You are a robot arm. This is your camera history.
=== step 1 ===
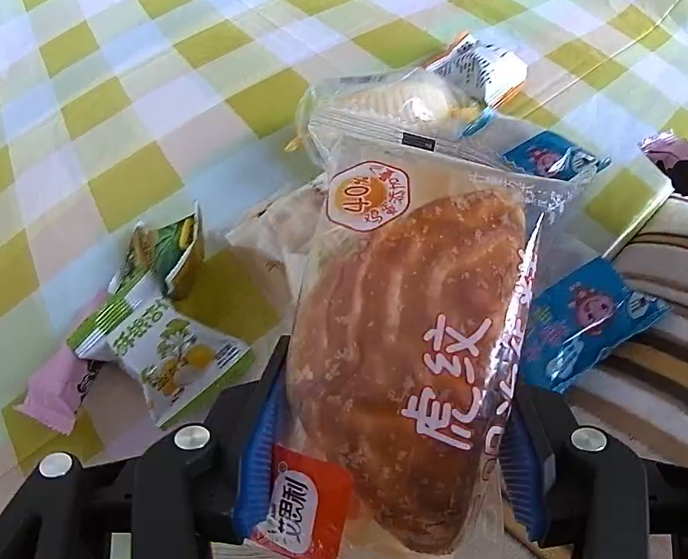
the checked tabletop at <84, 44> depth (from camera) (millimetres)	366
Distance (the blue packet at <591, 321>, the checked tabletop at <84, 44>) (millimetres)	469
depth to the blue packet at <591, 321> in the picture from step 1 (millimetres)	171
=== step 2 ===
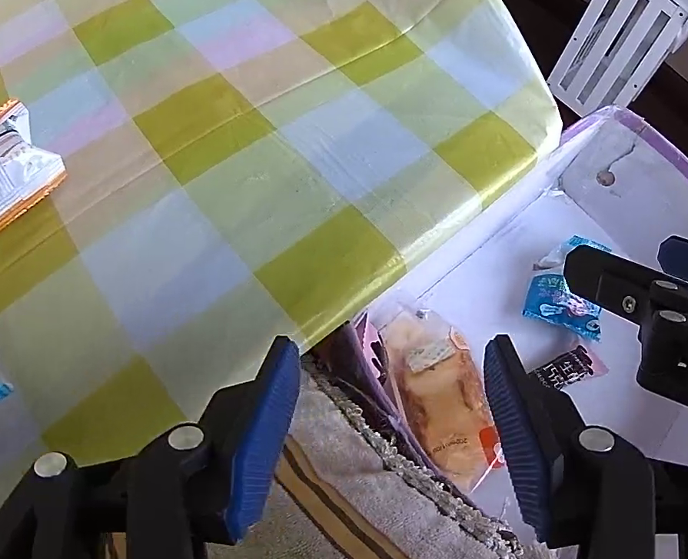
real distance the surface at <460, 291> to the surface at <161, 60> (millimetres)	269
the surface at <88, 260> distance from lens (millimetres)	185
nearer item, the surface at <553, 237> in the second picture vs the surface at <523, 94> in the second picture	surface at <523, 94> in the second picture
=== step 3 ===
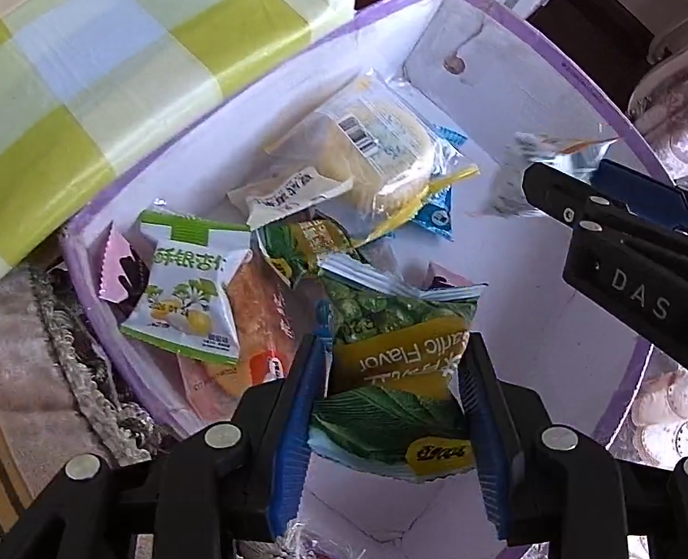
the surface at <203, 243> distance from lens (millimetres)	232
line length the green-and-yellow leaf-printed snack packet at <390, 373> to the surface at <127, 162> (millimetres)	132
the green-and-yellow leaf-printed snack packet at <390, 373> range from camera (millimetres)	109
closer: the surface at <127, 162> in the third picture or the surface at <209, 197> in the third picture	surface at <127, 162> in the third picture
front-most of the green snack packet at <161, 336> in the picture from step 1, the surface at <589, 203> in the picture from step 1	green snack packet at <161, 336> in the picture from step 1
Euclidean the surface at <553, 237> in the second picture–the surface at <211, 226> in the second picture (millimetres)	314
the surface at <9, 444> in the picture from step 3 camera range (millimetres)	111
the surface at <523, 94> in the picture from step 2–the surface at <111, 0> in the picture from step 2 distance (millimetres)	287
